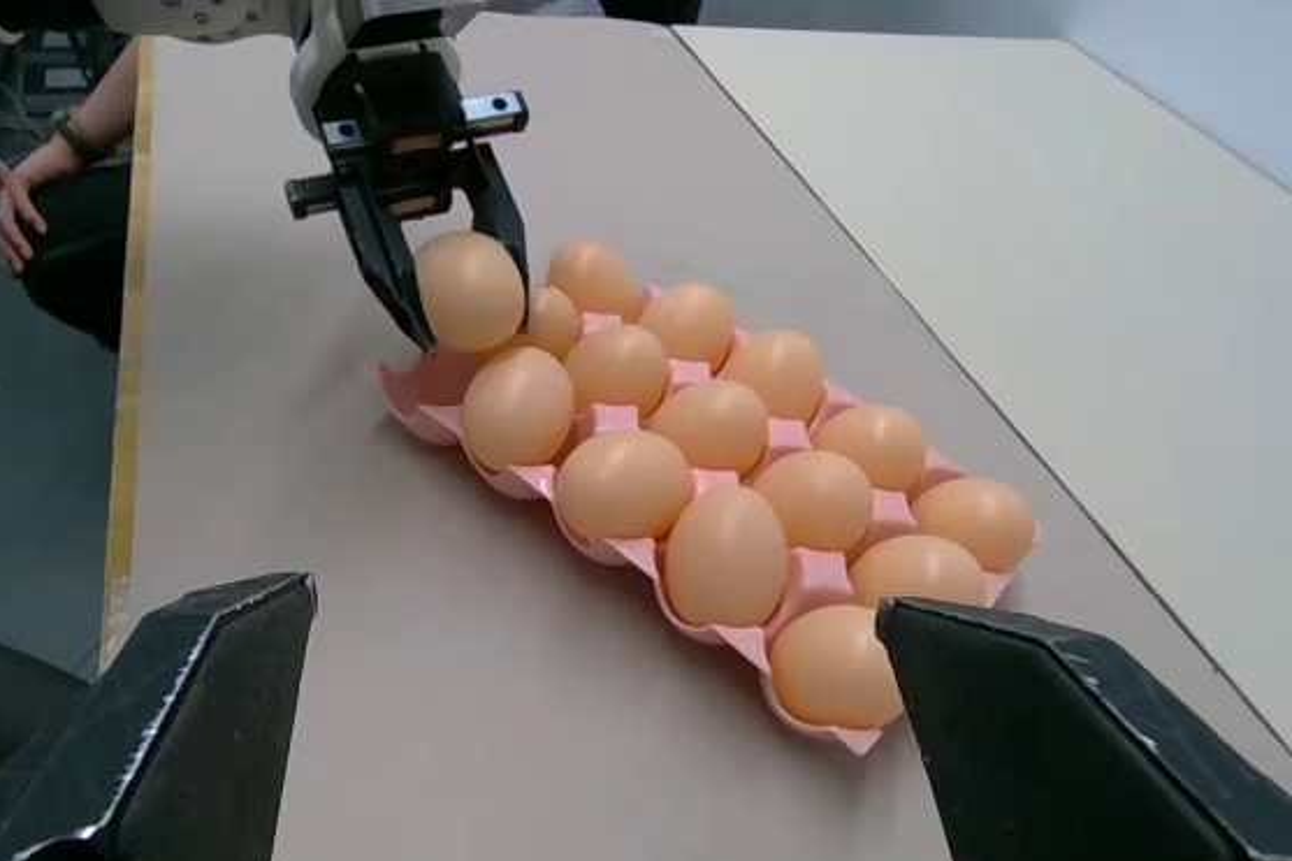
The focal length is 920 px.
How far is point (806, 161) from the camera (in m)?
0.582
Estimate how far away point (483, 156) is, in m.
0.348
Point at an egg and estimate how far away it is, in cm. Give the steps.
Pixel: (727, 544)
Edge pixels: (724, 488), (724, 623)
Apparent size = 623 − 488 = 135 px
Physical size ≈ 4.4 cm
Distance from the camera = focal length × physical size / apparent size = 920 × 4.4 / 135 = 30.0 cm
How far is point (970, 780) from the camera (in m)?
0.085
